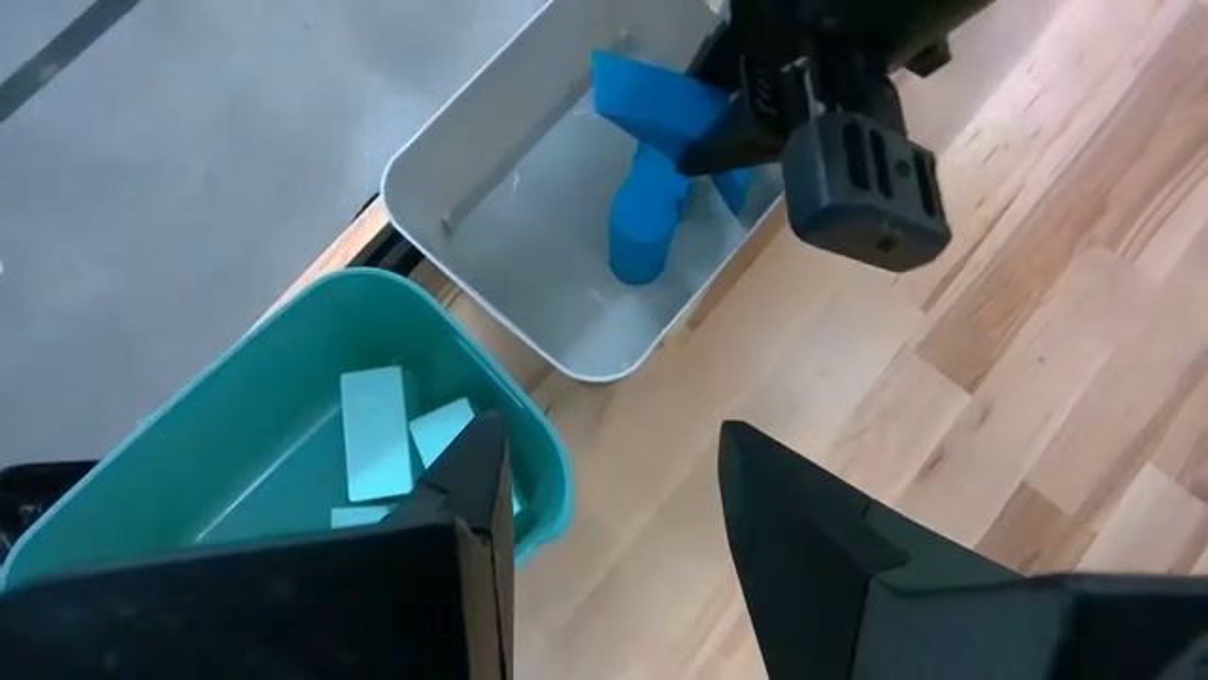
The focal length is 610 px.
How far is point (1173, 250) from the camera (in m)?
0.331
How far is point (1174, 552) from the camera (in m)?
0.301
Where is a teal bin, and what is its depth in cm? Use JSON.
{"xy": [223, 475], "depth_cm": 29.5}
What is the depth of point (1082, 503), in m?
0.306
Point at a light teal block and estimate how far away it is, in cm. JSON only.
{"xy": [374, 390], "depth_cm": 28.7}
